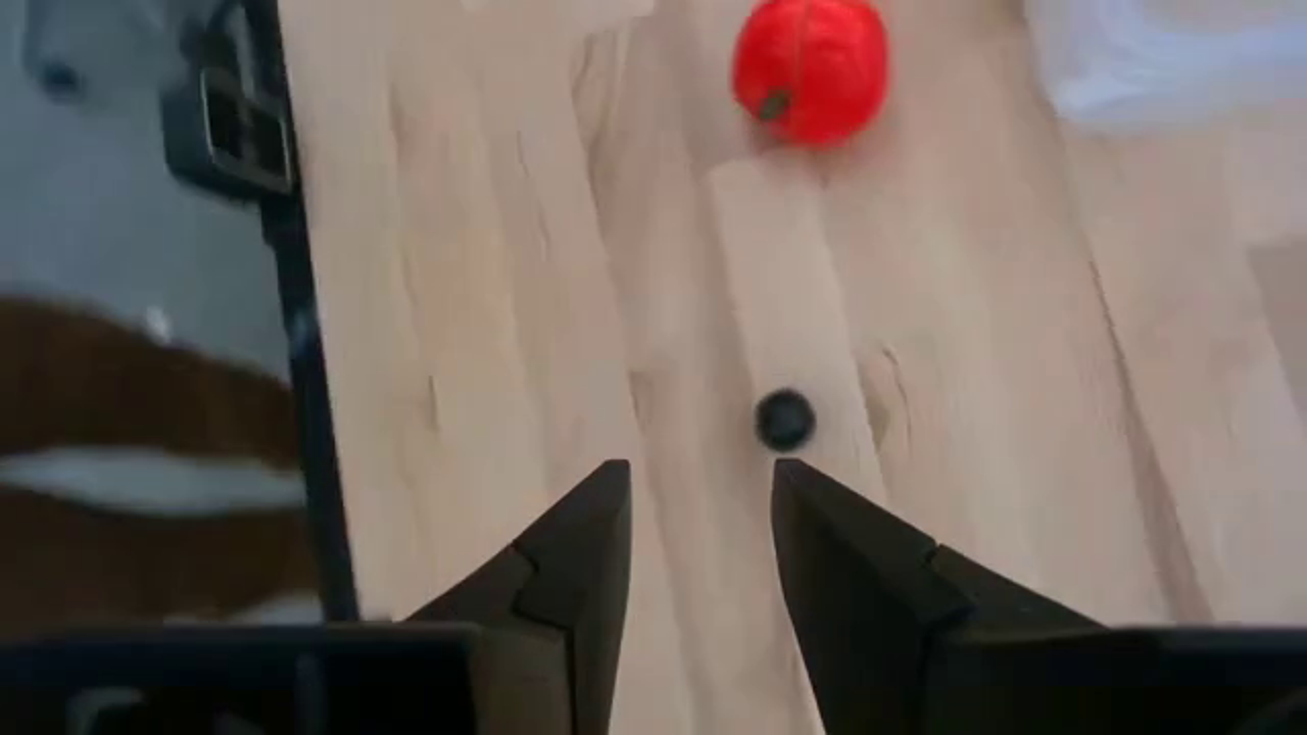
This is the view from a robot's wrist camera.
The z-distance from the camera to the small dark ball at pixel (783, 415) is 251 millimeters.
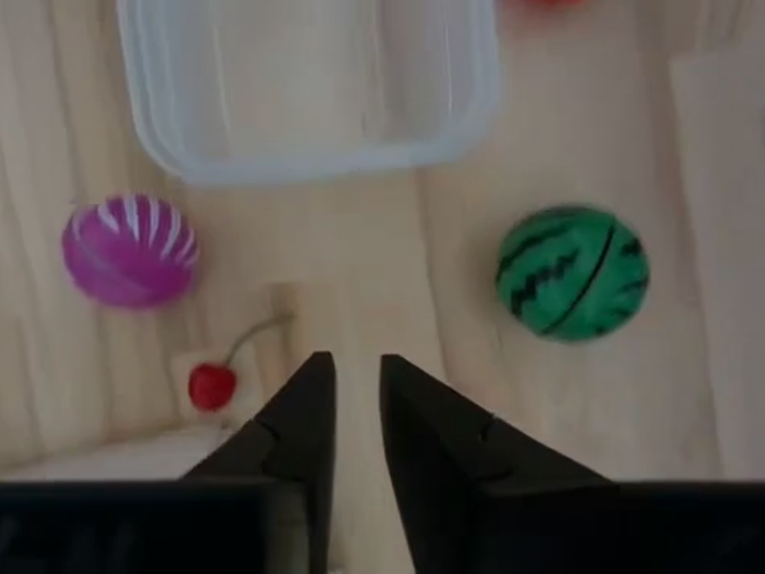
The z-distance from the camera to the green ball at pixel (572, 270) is 210 millimeters.
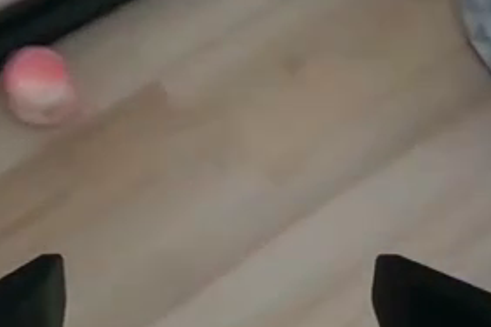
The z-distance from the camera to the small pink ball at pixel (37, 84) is 232 millimeters.
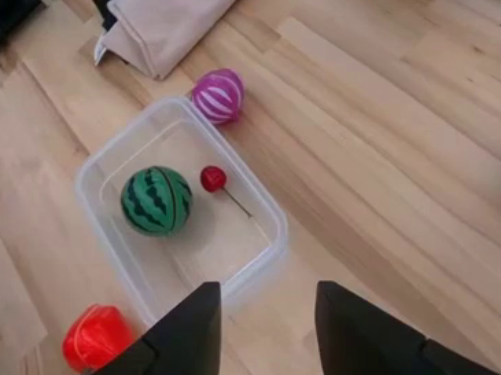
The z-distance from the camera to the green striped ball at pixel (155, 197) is 367 millimeters.
